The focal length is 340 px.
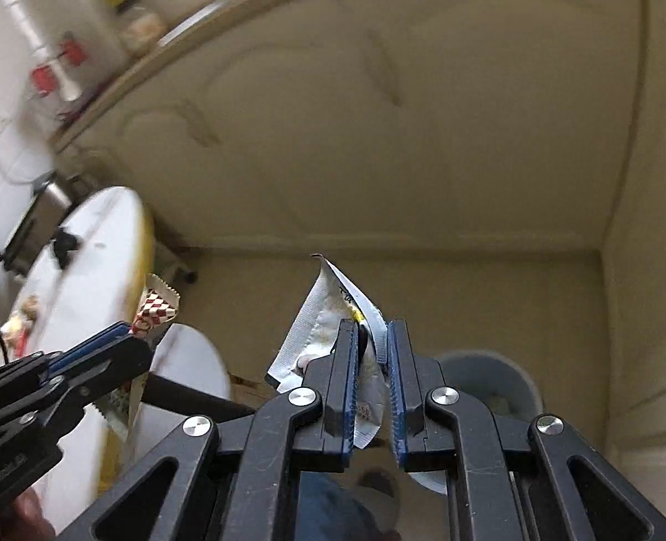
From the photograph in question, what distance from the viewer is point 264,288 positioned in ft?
3.775

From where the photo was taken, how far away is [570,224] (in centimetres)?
63.6

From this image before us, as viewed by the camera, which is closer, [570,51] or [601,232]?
[570,51]

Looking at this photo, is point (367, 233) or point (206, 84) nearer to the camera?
point (206, 84)

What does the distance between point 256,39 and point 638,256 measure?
780 millimetres

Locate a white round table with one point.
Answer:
(96, 254)

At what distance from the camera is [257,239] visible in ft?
3.646

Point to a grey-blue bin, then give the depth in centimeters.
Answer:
(488, 387), 62.9 centimeters

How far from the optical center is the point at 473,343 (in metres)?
0.775

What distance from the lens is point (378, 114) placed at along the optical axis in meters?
0.556

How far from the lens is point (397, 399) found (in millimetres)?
80

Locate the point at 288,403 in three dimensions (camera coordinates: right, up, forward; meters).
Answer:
(-0.011, -0.032, 0.079)

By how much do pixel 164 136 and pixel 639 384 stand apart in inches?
46.23

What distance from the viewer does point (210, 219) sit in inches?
42.52

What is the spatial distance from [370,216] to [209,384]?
54.8 centimetres

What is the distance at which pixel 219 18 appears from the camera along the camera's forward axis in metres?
0.437

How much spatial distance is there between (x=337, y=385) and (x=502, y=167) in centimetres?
62.2

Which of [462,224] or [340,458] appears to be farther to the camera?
[462,224]

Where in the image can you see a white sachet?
(325, 326)

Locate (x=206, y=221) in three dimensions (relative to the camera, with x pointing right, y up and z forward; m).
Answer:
(-0.435, 0.159, 1.105)
